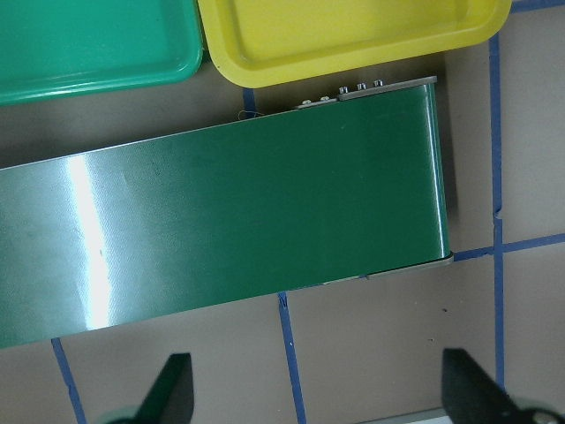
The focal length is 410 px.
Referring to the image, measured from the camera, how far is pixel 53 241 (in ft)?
1.11

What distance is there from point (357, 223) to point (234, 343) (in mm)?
204

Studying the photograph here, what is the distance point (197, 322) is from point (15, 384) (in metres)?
0.21

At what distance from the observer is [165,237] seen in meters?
0.34

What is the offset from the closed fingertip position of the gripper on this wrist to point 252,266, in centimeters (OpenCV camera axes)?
(-4.0, -1.1, 19.3)

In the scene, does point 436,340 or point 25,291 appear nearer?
point 25,291

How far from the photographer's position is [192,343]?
44.7 centimetres

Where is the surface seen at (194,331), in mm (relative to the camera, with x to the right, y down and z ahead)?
(-97, 129, 443)

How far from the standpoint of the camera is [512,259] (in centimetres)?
44.7

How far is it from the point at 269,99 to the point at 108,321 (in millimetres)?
247

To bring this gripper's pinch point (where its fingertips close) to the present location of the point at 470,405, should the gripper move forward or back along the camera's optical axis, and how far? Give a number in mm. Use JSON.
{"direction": "back", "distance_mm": 37}

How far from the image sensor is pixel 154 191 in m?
0.33

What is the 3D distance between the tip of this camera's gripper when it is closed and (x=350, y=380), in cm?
34.7

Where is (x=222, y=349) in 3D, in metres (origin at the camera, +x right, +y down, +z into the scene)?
(-0.067, 0.151, 0.451)

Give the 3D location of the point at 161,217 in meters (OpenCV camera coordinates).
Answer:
(-0.101, 0.005, 0.340)

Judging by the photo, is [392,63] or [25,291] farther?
[392,63]

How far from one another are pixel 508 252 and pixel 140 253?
1.235 feet

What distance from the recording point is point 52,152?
1.272 feet

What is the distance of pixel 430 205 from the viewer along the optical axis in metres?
0.35

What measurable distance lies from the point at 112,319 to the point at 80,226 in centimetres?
8.5

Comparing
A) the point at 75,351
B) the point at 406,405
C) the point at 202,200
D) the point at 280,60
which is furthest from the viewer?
the point at 406,405

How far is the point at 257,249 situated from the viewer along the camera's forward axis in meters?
0.35

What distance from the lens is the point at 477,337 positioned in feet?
1.54

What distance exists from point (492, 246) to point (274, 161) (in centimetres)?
26.7

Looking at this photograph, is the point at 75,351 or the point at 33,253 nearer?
the point at 33,253

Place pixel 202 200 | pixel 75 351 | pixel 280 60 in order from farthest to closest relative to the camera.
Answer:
1. pixel 75 351
2. pixel 280 60
3. pixel 202 200

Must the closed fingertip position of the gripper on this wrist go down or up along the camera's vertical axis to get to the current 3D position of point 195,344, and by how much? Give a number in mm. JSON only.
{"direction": "down", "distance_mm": 87}
